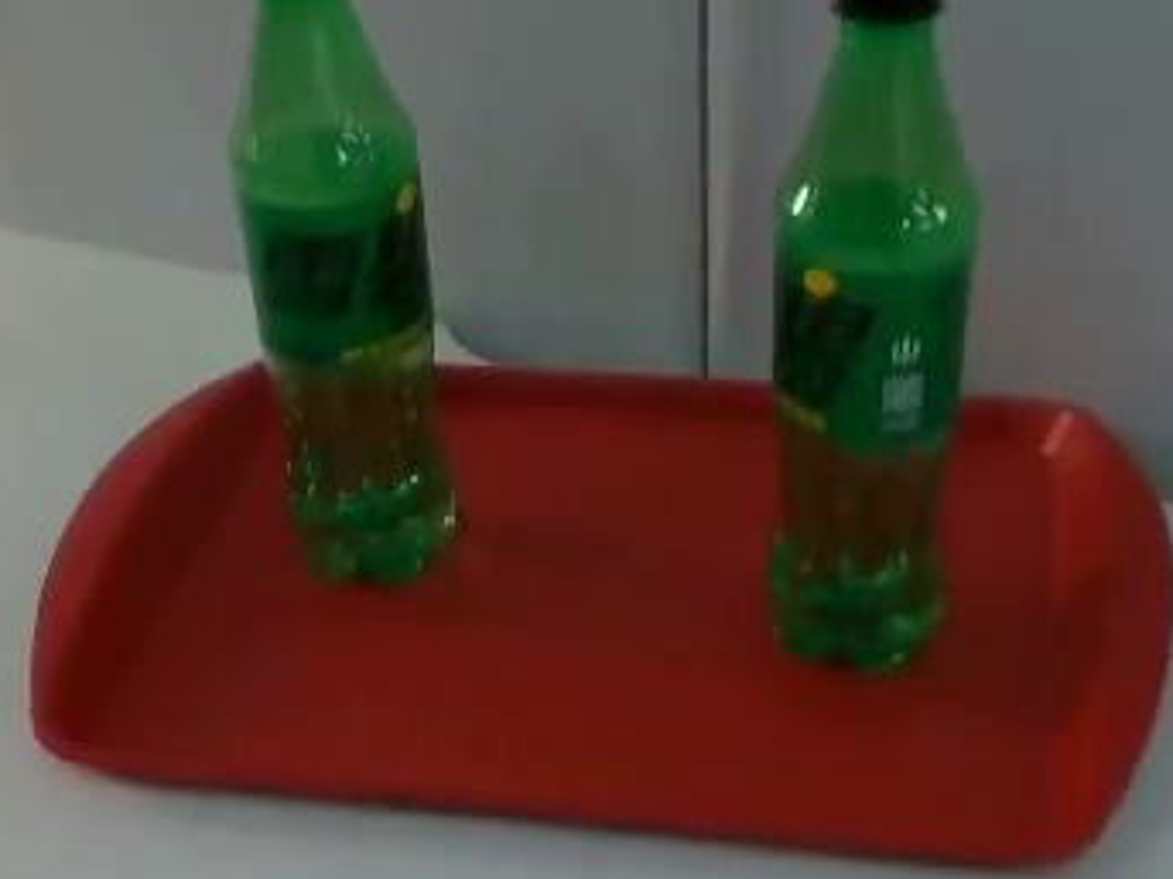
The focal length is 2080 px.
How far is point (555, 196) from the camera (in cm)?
85.8
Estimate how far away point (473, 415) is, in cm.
85.0
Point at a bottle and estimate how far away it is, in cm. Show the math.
Position in the image: (326, 148)
Endpoints: (248, 247), (421, 229)
Apparent span = √((421 − 248)² + (247 − 229)²) = 174 px
Real span ≈ 5.7 cm
Distance = focal length × real span / apparent span = 2080 × 5.7 / 174 = 68.1 cm
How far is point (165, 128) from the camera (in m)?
0.935
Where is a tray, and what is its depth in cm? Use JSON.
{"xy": [583, 665], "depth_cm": 71.5}
